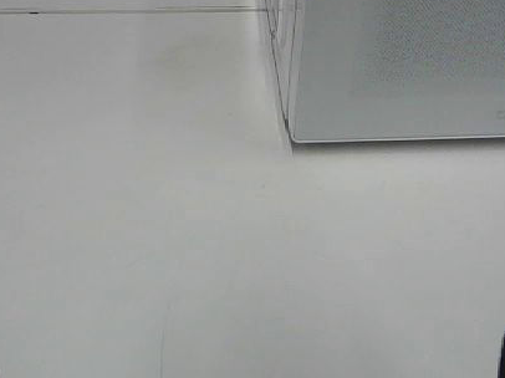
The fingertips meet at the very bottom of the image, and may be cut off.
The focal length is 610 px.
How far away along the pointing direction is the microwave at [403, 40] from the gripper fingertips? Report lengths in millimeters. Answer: Approximately 378 mm
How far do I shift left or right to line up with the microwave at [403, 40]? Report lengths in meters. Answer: Right: 0.127 m
